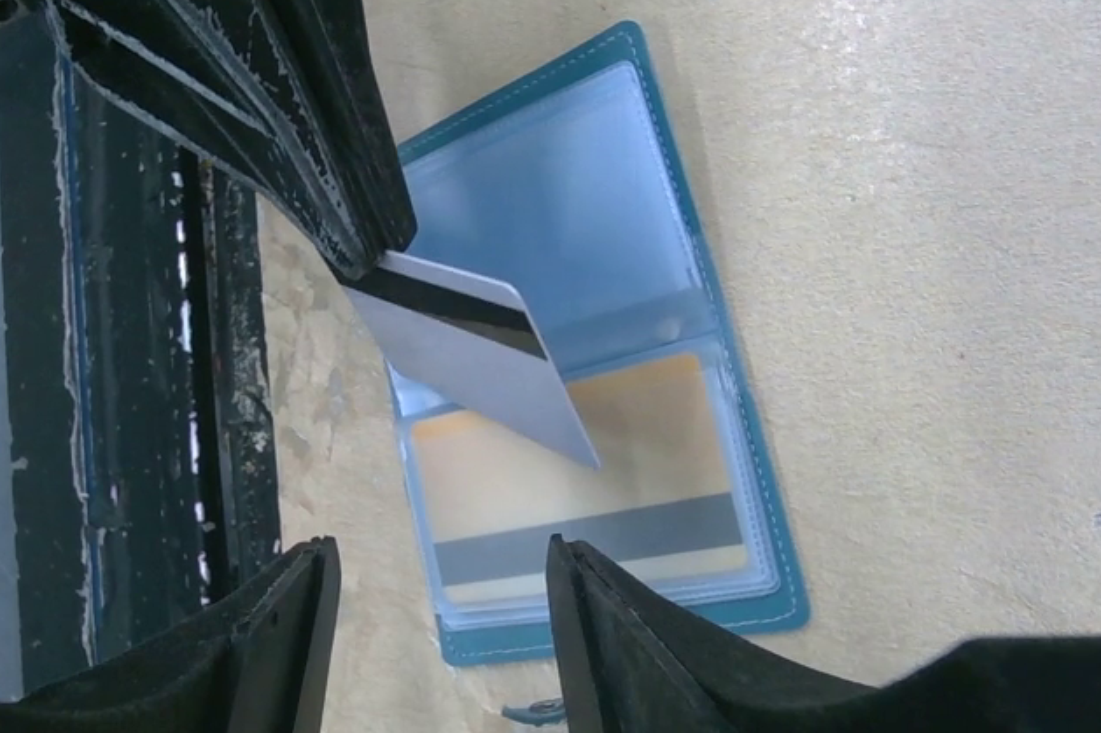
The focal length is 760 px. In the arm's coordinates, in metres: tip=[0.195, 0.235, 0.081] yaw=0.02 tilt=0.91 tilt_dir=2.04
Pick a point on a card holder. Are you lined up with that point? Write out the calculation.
Card holder: at (545, 177)
Where the gripper would land if it went straight down: (572, 533)
Error right in the image ~ -0.001 m
Error up in the image ~ 0.097 m
Image right, in the arm's axes = (cos(yaw), sin(yaw)) = (cos(0.02), sin(0.02)) = (1.000, 0.020)
Image up, in the arm's axes = (-sin(yaw), cos(yaw)) = (-0.020, 1.000)
Move = error right * image right + error up * image up = -0.001 * (1.000, 0.020) + 0.097 * (-0.020, 1.000) = (-0.003, 0.097) m
Goal = tip + move = (0.195, 0.235) + (-0.003, 0.097) = (0.192, 0.332) m
Length of the move = sqrt((-0.003)**2 + 0.097**2) = 0.097 m
Lined up (within 0.02 m)? 0.097 >= 0.02, so no
